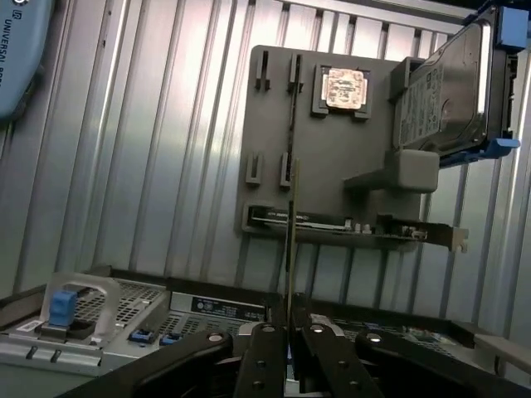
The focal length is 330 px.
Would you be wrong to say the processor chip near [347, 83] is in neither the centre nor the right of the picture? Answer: yes
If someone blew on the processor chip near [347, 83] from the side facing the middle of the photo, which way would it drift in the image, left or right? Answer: right
